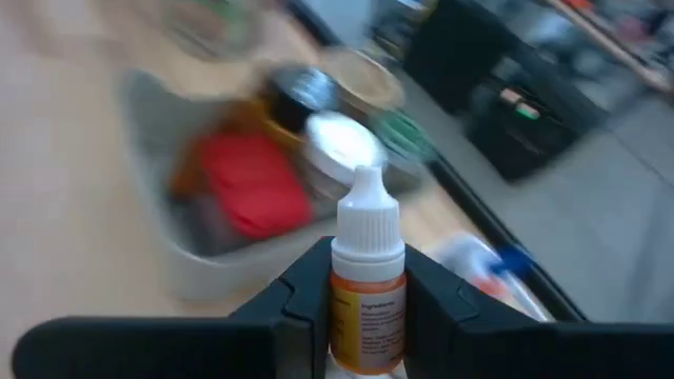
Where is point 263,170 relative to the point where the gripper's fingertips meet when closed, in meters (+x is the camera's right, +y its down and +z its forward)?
(-0.051, -0.031, 0.086)

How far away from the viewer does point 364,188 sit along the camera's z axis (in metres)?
0.082

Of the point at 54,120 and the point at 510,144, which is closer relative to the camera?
the point at 54,120

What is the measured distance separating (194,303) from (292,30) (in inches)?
15.56

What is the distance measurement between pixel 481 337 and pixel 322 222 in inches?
5.80

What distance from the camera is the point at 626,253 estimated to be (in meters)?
2.344

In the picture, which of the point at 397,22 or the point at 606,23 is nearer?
the point at 606,23

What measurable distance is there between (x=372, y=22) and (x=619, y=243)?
2483 millimetres

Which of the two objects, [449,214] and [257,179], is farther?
[449,214]

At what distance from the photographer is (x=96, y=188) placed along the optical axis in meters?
0.235

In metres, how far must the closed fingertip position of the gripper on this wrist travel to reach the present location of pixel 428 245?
0.251

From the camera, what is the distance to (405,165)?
22.6cm

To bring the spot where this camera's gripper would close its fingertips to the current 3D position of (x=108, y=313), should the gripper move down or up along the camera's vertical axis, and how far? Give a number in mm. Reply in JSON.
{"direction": "down", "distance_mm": 52}

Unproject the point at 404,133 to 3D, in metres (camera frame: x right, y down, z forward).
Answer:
(0.048, -0.040, 0.233)

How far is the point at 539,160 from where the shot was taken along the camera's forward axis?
2.090 m

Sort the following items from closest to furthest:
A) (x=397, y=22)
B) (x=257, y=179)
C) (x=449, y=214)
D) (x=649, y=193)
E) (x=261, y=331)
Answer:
(x=261, y=331), (x=257, y=179), (x=449, y=214), (x=397, y=22), (x=649, y=193)

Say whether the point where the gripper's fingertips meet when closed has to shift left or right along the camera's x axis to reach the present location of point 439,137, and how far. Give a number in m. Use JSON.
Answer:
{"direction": "right", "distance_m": 0.665}

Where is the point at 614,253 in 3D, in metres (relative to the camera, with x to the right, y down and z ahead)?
(1.883, 0.407, 2.275)

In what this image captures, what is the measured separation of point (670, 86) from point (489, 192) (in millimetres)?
1103

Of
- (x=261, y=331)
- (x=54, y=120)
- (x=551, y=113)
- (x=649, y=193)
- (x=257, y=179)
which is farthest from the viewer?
(x=649, y=193)

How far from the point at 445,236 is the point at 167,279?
10.53 inches

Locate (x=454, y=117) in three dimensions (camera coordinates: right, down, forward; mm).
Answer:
(853, -534, 2424)

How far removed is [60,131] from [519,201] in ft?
7.716

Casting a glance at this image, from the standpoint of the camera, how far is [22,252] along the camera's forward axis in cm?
19.6

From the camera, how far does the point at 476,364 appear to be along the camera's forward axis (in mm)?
53

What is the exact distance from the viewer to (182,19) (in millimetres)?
348

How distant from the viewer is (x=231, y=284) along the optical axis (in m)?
0.194
